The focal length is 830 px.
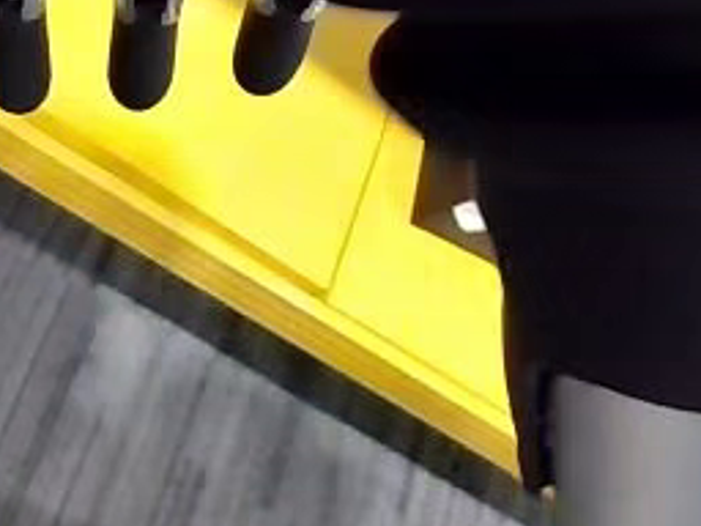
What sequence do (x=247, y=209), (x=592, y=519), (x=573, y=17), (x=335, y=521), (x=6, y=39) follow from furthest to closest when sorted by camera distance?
(x=335, y=521) > (x=247, y=209) > (x=6, y=39) > (x=592, y=519) > (x=573, y=17)

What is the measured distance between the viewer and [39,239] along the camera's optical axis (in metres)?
0.569

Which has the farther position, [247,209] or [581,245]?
[247,209]

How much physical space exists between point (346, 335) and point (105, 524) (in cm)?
24.5

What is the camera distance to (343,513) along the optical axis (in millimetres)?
669

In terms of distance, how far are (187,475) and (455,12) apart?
58.3cm

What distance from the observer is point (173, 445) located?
1.963 ft

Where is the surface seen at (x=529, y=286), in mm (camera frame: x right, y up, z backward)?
(14, -2, -71)

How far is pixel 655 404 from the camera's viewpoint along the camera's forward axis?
0.247 ft

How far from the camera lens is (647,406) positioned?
0.249 feet

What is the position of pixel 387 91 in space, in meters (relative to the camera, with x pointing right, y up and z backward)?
(0.003, 0.014, -0.070)

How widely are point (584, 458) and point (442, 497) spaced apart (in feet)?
2.197

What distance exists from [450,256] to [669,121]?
433 millimetres

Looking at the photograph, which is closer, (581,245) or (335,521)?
(581,245)

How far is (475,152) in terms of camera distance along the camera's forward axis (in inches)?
2.46

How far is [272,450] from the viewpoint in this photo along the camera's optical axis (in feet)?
2.115

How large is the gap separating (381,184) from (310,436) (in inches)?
10.85

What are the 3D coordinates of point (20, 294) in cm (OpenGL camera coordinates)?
(-23.1, -2.3, -55.3)

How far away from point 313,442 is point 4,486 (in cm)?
24.3

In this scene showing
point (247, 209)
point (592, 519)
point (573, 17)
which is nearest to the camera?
point (573, 17)

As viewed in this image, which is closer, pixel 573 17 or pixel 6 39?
pixel 573 17

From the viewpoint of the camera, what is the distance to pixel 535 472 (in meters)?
0.094

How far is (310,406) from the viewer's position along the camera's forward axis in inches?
26.48
